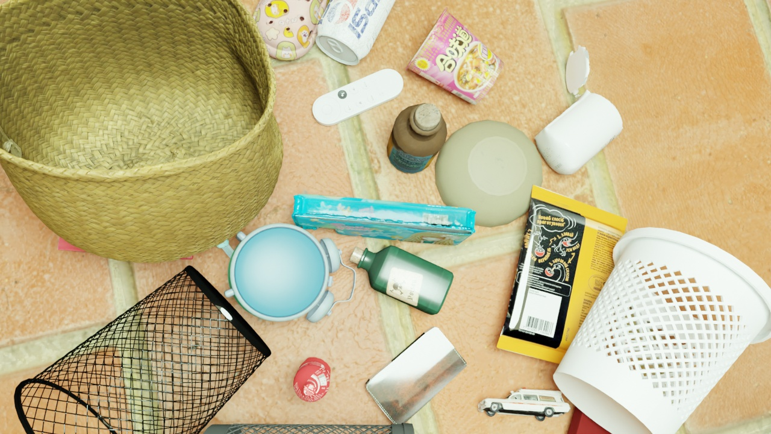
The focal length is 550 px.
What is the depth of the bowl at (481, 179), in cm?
75.8
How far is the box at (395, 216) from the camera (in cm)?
71.3
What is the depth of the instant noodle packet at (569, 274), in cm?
74.5
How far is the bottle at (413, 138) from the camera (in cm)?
70.1
